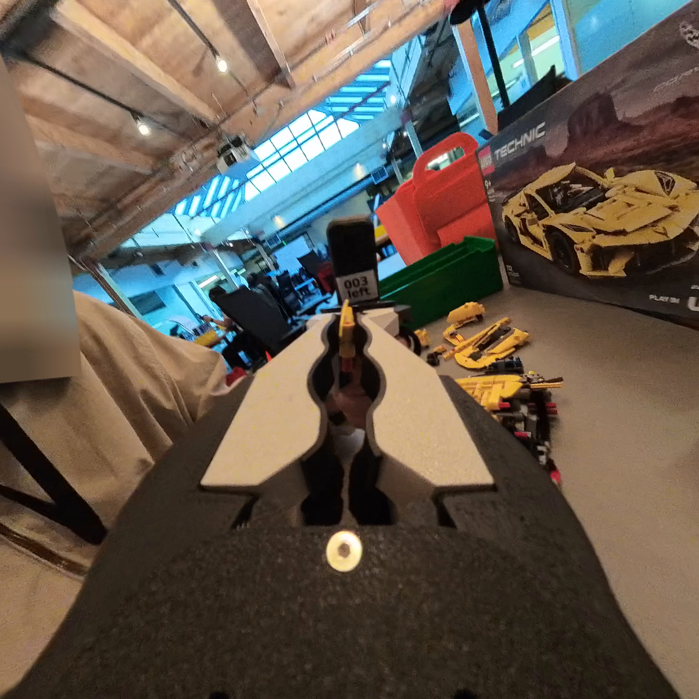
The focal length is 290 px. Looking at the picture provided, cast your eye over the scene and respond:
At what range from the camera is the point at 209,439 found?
74 millimetres

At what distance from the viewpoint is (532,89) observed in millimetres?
1150

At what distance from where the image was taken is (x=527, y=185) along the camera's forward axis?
0.433 metres

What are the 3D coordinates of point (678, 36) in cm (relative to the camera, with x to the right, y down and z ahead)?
(24.8, -23.6, 22.2)

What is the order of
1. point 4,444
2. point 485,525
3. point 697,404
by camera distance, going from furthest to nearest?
point 4,444
point 697,404
point 485,525

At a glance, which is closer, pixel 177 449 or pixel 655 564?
pixel 177 449

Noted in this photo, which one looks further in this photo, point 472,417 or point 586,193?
point 586,193

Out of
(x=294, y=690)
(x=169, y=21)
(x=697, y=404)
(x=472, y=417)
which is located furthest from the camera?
(x=169, y=21)

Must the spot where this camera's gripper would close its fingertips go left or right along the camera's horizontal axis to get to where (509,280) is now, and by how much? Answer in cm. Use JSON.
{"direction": "right", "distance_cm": 32.6}

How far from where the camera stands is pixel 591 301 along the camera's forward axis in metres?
0.422

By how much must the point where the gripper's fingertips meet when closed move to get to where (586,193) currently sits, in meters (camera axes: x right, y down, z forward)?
(0.283, -0.171, 0.197)

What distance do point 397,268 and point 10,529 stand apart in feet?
4.628

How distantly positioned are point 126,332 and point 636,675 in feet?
1.679

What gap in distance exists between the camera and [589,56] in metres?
3.974

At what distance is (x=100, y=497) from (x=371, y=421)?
0.369 meters

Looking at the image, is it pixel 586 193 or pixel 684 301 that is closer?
pixel 684 301

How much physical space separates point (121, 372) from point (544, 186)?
2.025 feet

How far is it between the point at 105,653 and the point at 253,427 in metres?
0.044

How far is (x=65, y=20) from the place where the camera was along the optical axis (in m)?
2.092

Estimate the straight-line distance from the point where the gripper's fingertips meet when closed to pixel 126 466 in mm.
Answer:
337

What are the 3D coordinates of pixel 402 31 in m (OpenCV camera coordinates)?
(0.729, -4.414, 4.066)

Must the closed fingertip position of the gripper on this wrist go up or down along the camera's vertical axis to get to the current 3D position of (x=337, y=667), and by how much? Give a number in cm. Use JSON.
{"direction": "down", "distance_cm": 5.7}

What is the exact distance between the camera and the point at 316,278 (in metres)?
3.542

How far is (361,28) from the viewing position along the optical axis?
13.152 feet

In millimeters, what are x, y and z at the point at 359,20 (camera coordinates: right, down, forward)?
(139, -4407, 3933)

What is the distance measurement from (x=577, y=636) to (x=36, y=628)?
392mm

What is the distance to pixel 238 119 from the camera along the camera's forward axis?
14.413 ft
